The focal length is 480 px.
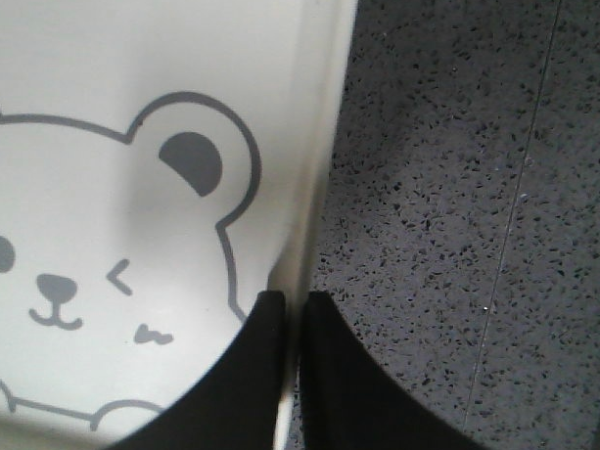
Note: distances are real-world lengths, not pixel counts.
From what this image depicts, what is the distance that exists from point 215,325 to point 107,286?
0.033m

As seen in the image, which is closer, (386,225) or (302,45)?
(302,45)

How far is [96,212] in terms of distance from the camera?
0.136 metres

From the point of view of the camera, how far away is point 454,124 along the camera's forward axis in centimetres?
21.0

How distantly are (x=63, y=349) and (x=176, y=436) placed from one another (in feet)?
0.330

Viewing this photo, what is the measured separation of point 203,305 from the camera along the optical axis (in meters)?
0.137

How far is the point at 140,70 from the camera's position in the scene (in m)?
0.127

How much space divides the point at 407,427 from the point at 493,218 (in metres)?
0.165

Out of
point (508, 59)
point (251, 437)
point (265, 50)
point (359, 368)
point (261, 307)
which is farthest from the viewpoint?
point (508, 59)

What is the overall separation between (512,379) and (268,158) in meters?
0.161

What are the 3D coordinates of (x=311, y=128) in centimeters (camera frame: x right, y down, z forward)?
(0.3, -2.6, 12.8)

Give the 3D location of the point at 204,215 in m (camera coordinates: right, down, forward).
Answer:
(-0.026, -0.003, 0.133)

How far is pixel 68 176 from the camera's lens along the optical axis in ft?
0.442

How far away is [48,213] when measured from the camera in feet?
0.451

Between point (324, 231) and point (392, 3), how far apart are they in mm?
104

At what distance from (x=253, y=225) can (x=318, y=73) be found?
0.143 ft

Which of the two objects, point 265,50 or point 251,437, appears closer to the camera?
point 251,437

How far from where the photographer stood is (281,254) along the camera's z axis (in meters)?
0.133

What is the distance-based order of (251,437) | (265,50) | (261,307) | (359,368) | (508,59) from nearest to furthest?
(251,437), (359,368), (261,307), (265,50), (508,59)

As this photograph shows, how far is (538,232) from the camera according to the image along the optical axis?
0.211 meters

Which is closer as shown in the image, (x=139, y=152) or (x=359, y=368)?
(x=359, y=368)

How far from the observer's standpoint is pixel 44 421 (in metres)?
0.151

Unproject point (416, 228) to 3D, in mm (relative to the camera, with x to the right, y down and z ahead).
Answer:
(52, 1, 217)
